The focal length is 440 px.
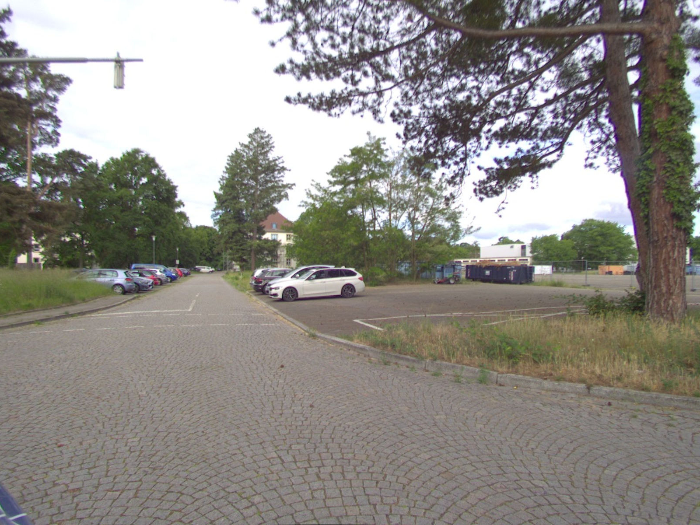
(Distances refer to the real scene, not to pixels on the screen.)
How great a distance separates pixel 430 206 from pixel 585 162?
18.3m

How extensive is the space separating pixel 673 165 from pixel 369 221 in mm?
25113

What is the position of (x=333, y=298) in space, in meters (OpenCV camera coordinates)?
(-0.78, 1.63, 20.31)

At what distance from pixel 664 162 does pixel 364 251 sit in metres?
23.2

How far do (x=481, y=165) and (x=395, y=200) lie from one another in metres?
15.7

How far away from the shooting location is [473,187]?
53.3 ft

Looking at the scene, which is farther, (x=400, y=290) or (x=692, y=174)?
(x=400, y=290)

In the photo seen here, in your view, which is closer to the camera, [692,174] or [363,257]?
[692,174]

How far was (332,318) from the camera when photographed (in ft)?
41.1

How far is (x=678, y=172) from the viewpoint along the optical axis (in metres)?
8.63

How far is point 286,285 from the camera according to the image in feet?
64.1

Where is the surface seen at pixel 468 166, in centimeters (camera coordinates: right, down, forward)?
(409, -323, 1531)

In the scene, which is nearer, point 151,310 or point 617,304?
point 617,304

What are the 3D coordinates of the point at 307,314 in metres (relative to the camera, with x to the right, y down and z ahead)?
(-1.37, 1.62, 13.88)

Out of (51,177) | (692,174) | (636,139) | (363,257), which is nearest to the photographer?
(692,174)

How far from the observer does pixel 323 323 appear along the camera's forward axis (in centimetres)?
1145

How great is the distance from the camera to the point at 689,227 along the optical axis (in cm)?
878

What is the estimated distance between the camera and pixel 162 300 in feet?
66.6

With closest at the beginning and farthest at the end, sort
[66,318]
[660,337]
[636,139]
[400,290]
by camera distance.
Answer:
[660,337], [636,139], [66,318], [400,290]

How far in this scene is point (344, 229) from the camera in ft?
97.3

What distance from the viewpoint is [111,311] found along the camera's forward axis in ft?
49.6

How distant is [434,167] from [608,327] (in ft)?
27.8

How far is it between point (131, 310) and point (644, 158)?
1563 cm
